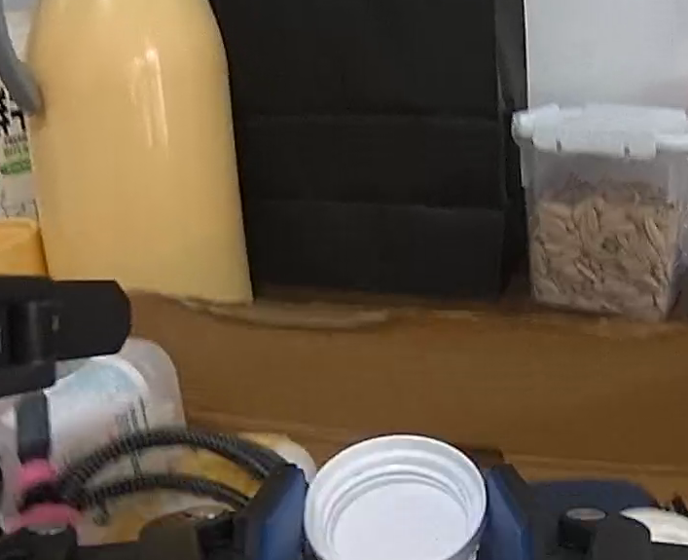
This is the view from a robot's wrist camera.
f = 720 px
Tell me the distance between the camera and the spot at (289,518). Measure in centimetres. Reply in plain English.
Measured from the camera, the spot at (289,518) is 10.9cm away.

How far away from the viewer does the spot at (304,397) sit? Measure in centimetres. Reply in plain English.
The distance from the camera to the spot at (304,397) is 33.5cm.

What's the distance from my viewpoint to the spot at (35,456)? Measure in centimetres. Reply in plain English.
The spot at (35,456) is at a depth of 19.7cm.

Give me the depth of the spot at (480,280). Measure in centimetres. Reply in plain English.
The spot at (480,280) lies at roughly 49.5cm from the camera.

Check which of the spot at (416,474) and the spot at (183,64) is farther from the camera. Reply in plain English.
Of the spot at (416,474) and the spot at (183,64), the more distant from the viewpoint is the spot at (183,64).

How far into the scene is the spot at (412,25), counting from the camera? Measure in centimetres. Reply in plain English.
The z-distance from the camera to the spot at (412,25) is 46.1cm.

